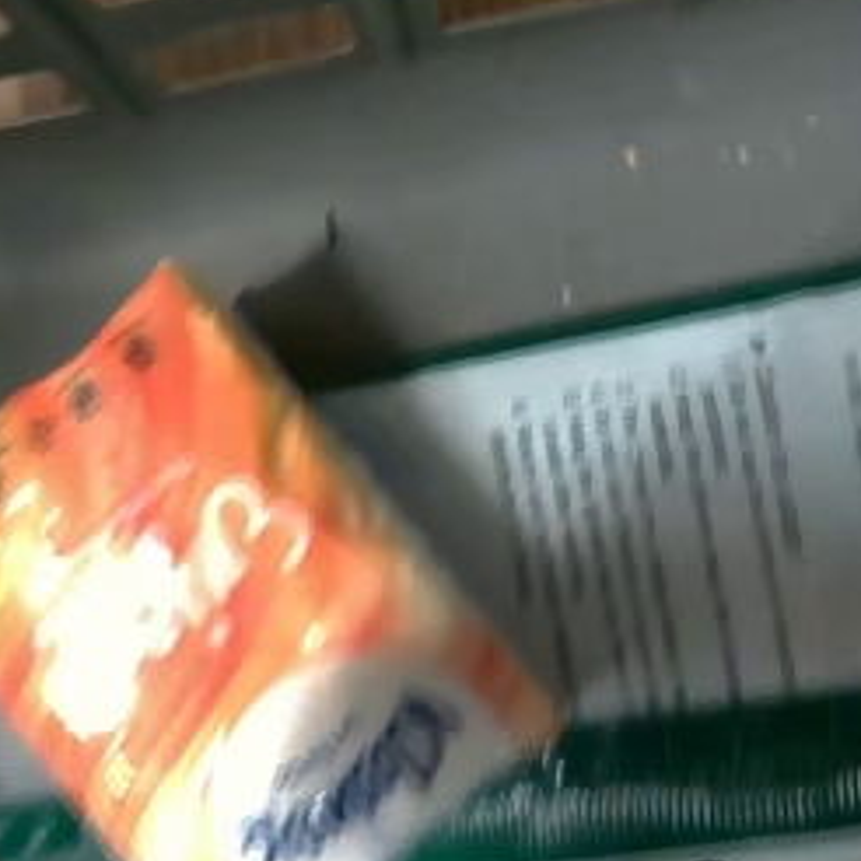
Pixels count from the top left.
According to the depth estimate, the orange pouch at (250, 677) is 13 cm from the camera.
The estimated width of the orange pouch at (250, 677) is 7 cm.
